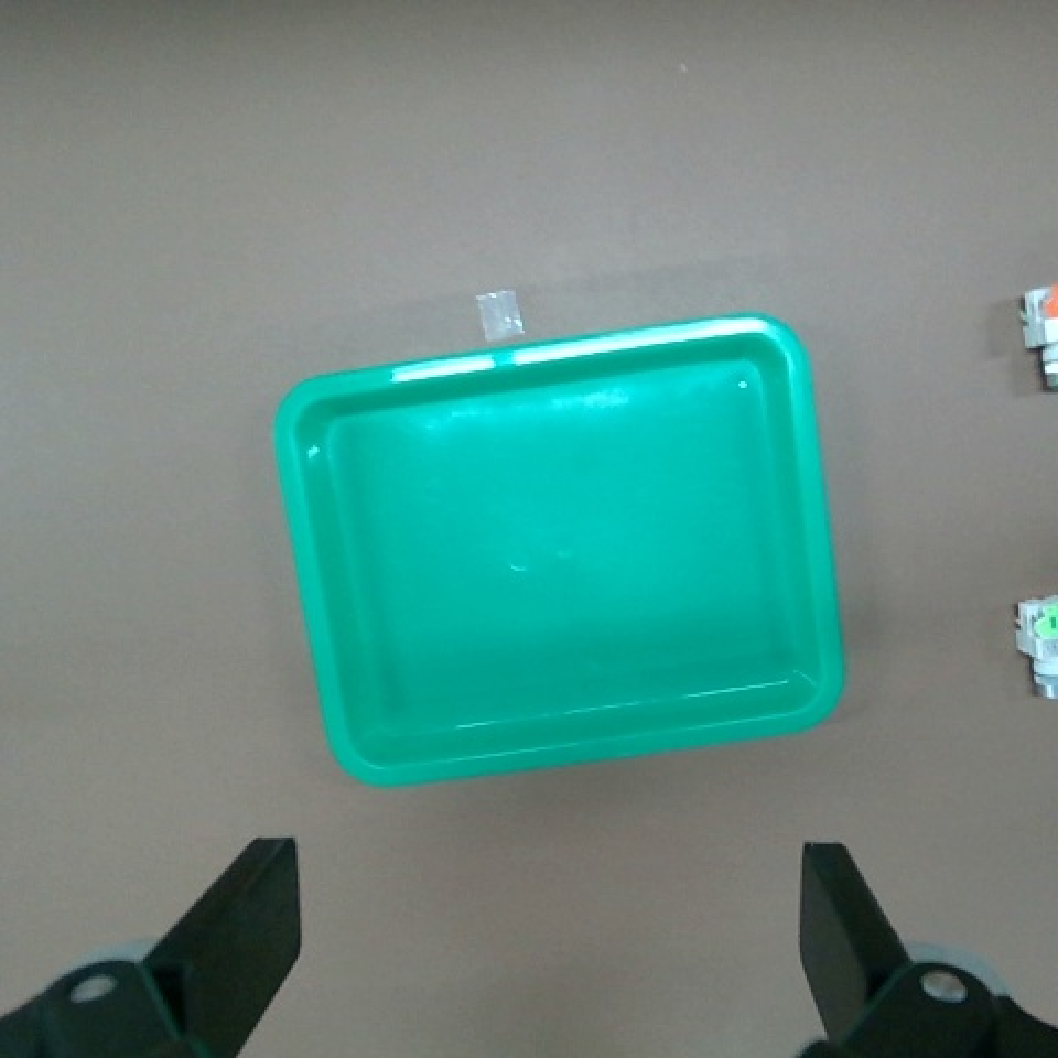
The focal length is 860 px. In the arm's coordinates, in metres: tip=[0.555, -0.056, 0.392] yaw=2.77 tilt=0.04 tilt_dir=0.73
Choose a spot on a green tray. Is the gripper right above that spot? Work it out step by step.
Green tray: at (563, 541)
Where the gripper would land: (601, 558)
Offset right in the picture ≈ -0.025 m
Offset up in the picture ≈ 0.013 m
Picture right, in the arm's axes = (cos(yaw), sin(yaw)) = (cos(2.77), sin(2.77)) = (-0.932, 0.363)
Picture up, in the arm's axes = (-sin(yaw), cos(yaw)) = (-0.363, -0.932)
Move = offset right · picture right + offset up · picture up = -0.025 · (-0.932, 0.363) + 0.013 · (-0.363, -0.932) = (0.019, -0.021) m
Goal = tip + move = (0.555, -0.056) + (0.019, -0.021) = (0.574, -0.077) m
Distance to move = √(0.019² + (-0.021)²) = 0.028 m
Lined up (within 0.02 m)? 0.028 ≥ 0.02, so no
